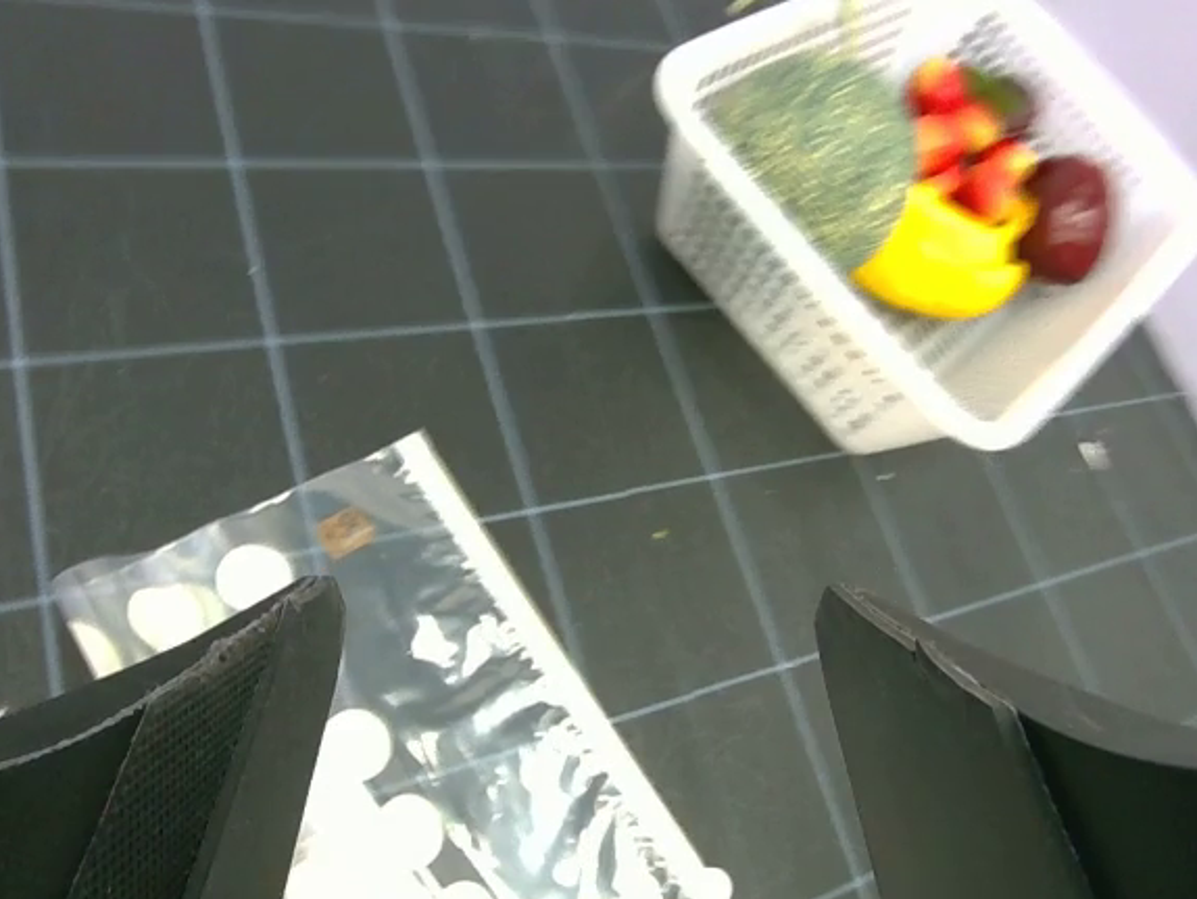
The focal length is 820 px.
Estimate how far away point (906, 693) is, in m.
0.110
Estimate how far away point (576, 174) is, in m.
0.499
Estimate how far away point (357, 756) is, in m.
0.335
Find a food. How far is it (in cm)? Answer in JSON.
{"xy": [1062, 245], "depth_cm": 54.0}
